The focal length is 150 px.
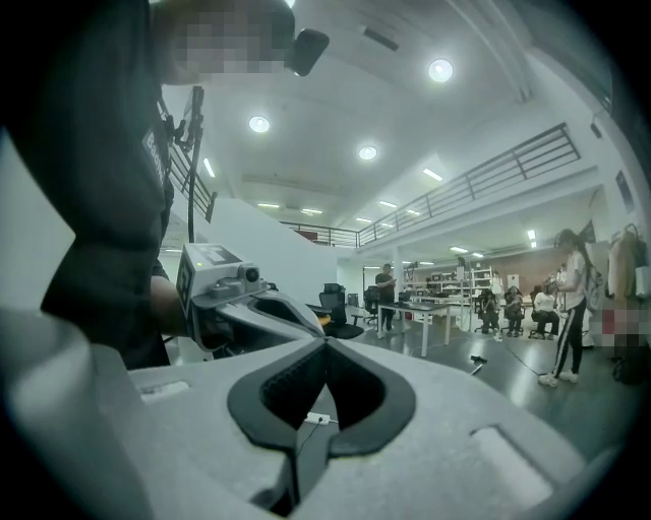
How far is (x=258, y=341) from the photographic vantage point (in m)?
0.13

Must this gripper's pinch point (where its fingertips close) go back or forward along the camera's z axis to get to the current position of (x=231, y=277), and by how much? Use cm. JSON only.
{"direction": "forward", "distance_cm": 6.3}

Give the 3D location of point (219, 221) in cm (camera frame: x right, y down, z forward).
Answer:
(-267.7, -92.7, 325.6)

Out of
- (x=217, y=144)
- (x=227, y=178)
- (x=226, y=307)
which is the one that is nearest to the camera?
(x=226, y=307)

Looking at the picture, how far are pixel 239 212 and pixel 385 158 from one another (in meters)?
4.37

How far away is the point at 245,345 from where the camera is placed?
5.53 inches

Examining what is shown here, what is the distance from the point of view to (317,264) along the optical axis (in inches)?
160.57

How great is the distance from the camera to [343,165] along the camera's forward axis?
4.47 m

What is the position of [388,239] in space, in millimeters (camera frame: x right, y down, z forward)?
(1797, -599, 4333)

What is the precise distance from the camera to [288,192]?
6218 millimetres

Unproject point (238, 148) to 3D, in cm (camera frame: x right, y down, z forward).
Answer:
(-273.1, -340.2, 368.2)

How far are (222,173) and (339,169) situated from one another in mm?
4205

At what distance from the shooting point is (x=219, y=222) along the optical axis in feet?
10.69

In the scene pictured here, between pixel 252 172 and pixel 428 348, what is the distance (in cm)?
689.3

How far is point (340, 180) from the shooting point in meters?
5.25

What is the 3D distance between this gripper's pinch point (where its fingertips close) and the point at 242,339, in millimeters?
94

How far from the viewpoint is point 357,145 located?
3.63 m

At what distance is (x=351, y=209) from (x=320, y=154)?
345.4 centimetres

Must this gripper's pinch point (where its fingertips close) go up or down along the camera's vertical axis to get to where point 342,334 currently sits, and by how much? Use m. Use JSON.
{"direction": "down", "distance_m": 0.859}

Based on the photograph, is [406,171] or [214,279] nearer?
[214,279]

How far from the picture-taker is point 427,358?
5.053 ft

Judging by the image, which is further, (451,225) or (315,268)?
(315,268)

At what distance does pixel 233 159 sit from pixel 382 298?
603.3 centimetres

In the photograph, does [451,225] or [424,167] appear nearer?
[451,225]

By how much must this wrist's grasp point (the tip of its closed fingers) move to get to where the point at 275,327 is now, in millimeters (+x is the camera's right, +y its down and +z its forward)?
(-39, 8, 18)

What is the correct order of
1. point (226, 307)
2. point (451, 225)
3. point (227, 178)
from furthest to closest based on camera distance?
point (227, 178) → point (451, 225) → point (226, 307)

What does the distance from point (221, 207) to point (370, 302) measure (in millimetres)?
4437
